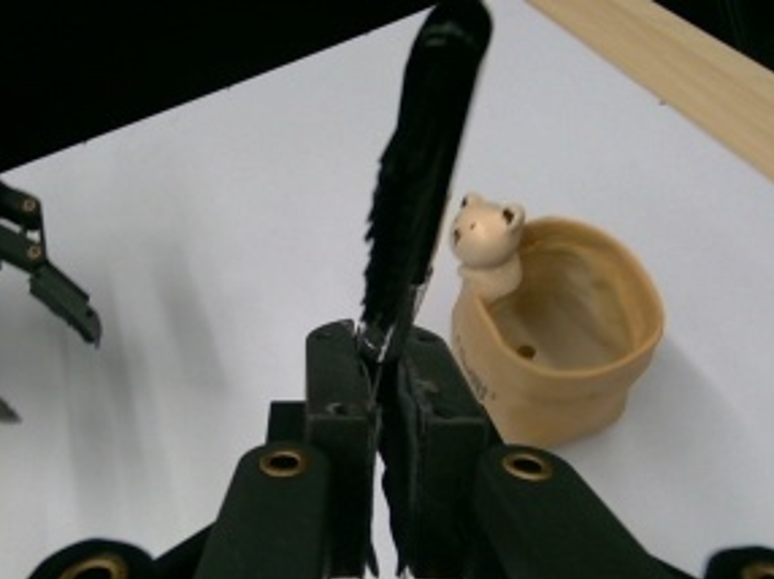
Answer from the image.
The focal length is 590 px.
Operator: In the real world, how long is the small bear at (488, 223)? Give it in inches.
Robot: 1.5
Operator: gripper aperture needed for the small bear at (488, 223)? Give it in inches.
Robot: 0.9
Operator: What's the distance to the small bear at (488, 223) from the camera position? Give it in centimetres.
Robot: 21.8
